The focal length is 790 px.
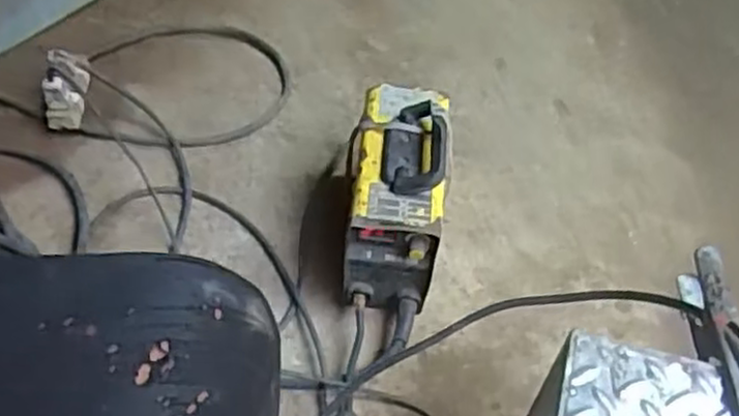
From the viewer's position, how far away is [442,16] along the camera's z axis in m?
1.331

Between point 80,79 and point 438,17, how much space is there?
576mm

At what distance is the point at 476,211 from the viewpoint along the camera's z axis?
42.72 inches

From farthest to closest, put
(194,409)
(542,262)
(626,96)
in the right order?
(626,96), (542,262), (194,409)

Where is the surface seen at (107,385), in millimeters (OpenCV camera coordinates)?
(-106, 72, 315)

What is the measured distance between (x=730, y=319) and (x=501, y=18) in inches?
31.25

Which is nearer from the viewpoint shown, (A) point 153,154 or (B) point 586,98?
(A) point 153,154

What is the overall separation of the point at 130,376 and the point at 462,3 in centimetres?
114.9

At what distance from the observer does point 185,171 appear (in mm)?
1075

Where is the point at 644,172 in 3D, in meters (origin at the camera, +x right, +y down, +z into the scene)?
(0.409, -0.051, 1.180)

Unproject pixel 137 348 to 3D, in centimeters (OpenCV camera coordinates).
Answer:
(-9.6, 5.8, 32.1)

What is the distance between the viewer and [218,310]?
0.343 m

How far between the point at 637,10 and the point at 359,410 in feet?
2.810

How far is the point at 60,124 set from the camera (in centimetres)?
110.2

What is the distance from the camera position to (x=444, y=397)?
903 mm

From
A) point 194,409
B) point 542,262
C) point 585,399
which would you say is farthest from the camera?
point 542,262

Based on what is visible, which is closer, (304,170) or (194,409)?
(194,409)

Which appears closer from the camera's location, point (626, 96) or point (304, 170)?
point (304, 170)

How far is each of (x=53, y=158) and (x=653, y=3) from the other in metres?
0.974

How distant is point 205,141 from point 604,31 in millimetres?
661

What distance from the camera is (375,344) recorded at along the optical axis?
0.969m

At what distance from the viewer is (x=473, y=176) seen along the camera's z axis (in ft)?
3.803

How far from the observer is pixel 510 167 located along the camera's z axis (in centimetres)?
117.3
